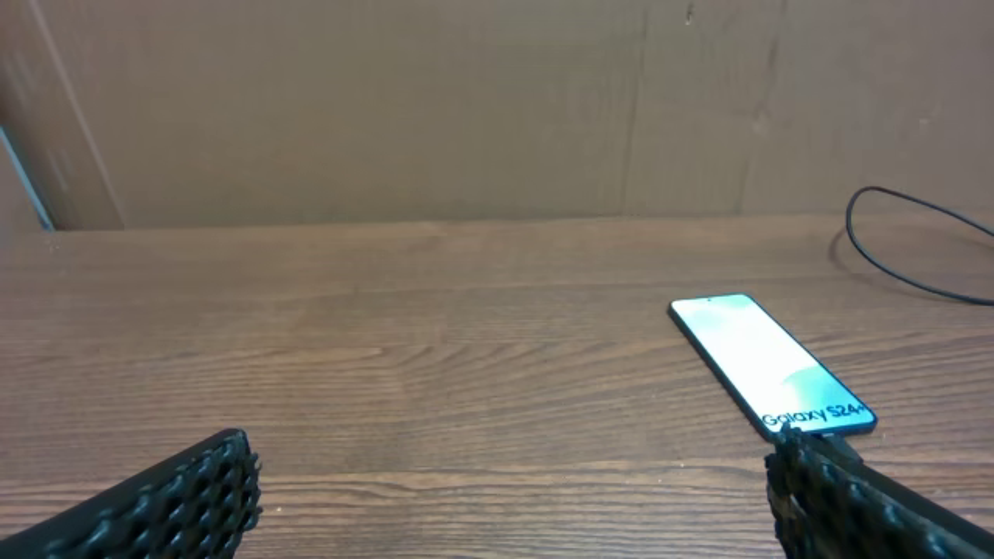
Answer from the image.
After going 0.43 m forward, am I still short of the phone?
No.
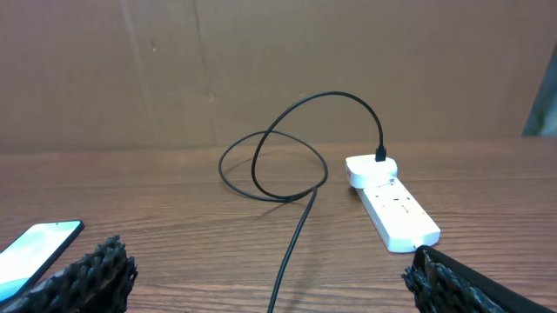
After going 0.4 m forward, am I still short of the phone?
No.
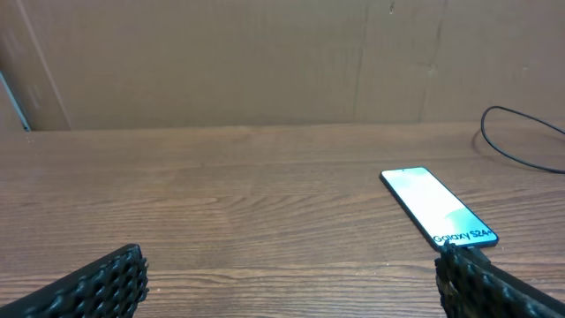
After going 0.1 m forward, am I still short of the phone?
Yes.
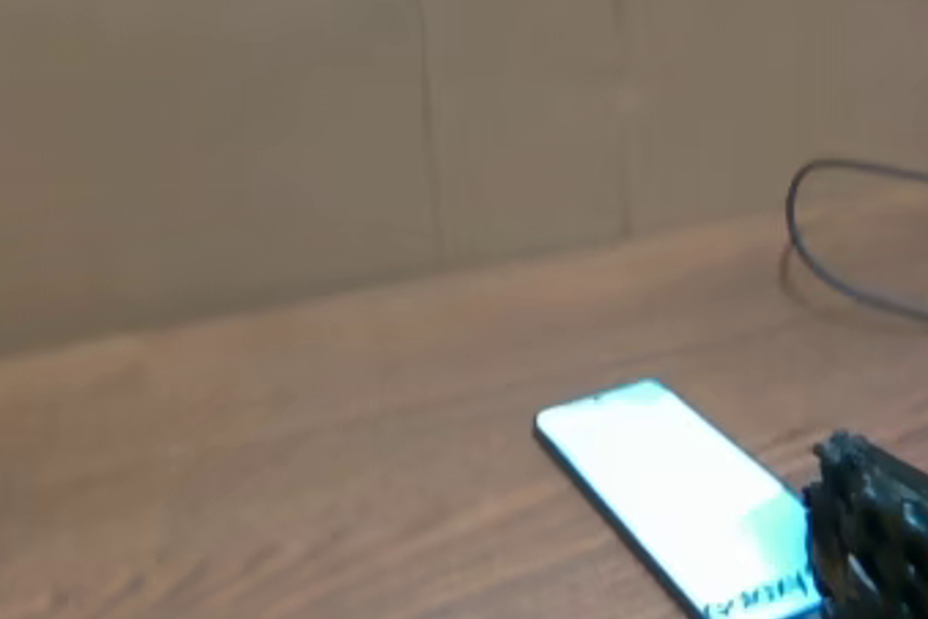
After going 0.1 m forward, am I still short of the phone?
Yes.
